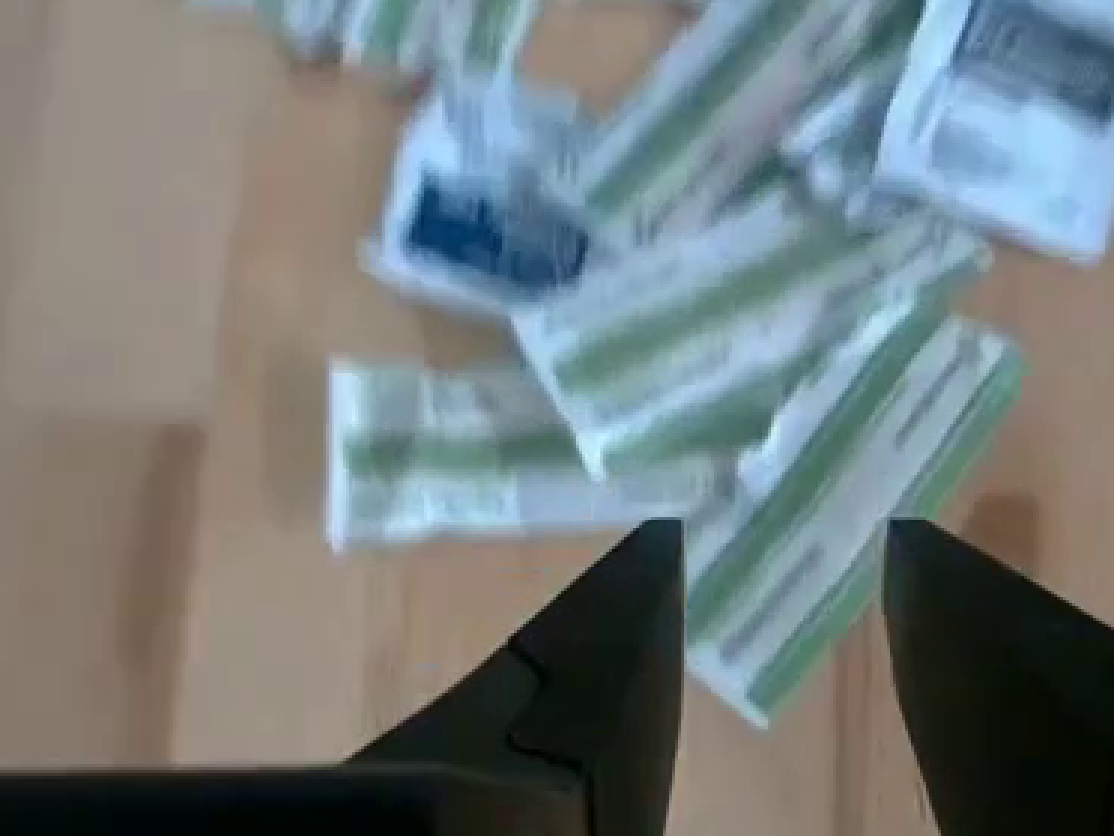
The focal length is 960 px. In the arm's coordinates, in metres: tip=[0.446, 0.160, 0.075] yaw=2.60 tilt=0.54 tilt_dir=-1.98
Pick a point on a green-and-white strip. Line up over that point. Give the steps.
Green-and-white strip: pixel (852, 491)
Where the gripper would land: (787, 558)
Error right in the picture ~ 0.013 m
Error up in the picture ~ 0.013 m
Picture right, in the arm's axes = (cos(yaw), sin(yaw)) = (cos(2.60), sin(2.60)) = (-0.857, 0.516)
Picture up, in the arm's axes = (-sin(yaw), cos(yaw)) = (-0.516, -0.857)
Move = error right * picture right + error up * picture up = 0.013 * (-0.857, 0.516) + 0.013 * (-0.516, -0.857) = (-0.018, -0.004) m
Target = tip + move = (0.446, 0.160) + (-0.018, -0.004) = (0.428, 0.156) m
Length of the move = sqrt((-0.018)**2 + (-0.004)**2) = 0.018 m
Lined up to begin with (within 0.02 m)? 0.018 < 0.02, so yes
